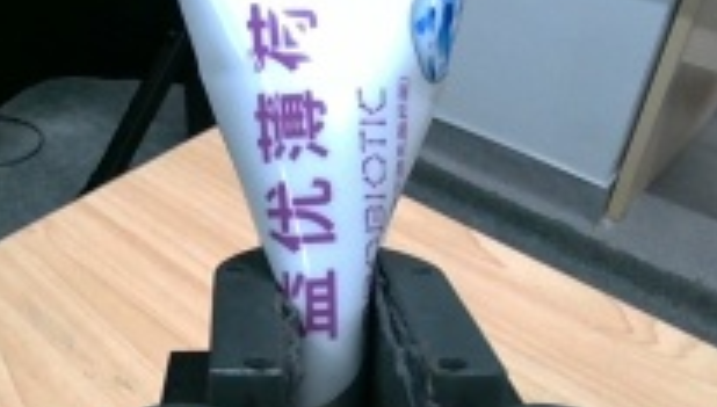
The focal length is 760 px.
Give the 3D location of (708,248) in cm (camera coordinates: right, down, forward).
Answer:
(61.5, 8.5, 143.7)

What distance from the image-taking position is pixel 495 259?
42.2cm

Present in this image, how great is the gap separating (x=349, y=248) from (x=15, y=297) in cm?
33.4

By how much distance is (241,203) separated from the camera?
44.4 centimetres

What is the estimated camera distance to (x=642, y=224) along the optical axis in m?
1.479

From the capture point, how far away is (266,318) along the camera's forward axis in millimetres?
81

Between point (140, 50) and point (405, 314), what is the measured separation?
68.00 inches

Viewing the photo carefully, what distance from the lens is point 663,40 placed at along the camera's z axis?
1.281 meters

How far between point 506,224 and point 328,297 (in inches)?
55.19

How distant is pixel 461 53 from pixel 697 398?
1192 millimetres

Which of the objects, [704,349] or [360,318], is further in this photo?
[704,349]

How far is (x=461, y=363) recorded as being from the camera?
76 millimetres

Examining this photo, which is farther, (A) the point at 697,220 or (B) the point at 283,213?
(A) the point at 697,220

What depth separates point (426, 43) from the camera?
0.262 feet

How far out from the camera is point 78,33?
153.9cm

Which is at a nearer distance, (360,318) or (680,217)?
(360,318)

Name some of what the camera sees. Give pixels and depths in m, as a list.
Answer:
- white-and-purple toothpaste tube [325, 109]: 0.078 m

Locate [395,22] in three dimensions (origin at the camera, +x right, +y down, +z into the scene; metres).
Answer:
(0.003, -0.018, 0.078)
